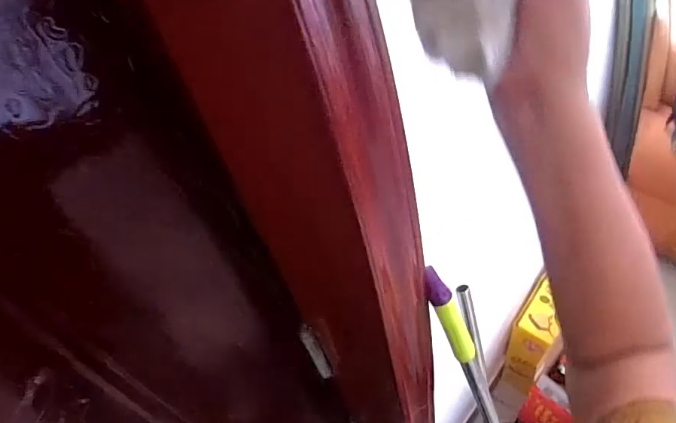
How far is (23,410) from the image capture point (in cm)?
37.8

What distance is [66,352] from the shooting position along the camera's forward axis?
419 millimetres

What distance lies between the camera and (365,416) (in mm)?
1098

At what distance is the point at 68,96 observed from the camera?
1.114 feet

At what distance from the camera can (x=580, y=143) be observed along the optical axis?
21.4 centimetres

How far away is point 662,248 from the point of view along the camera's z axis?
1213mm
